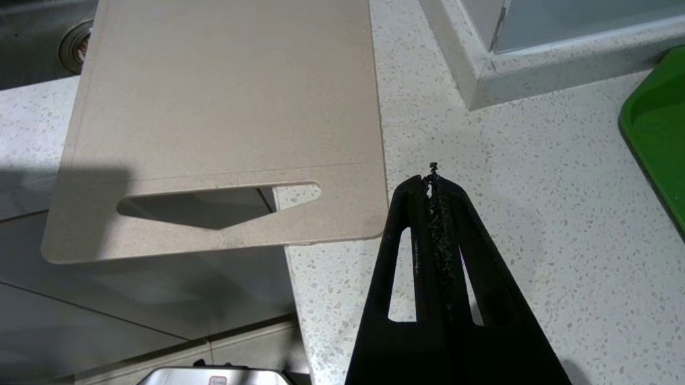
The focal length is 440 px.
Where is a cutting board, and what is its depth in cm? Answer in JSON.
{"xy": [224, 96], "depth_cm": 35.2}
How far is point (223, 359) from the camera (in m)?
1.099
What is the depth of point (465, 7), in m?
0.347
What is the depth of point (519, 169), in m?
0.343
